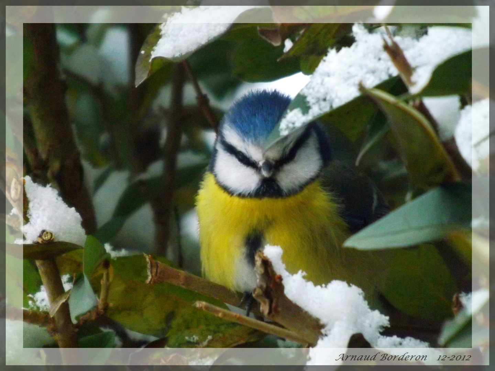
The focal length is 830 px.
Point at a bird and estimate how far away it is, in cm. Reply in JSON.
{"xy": [281, 200], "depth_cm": 24.3}
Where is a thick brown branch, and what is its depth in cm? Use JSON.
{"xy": [53, 121], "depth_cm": 24.5}
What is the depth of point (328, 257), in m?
0.232
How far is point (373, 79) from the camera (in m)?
0.166
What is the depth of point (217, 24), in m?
0.186
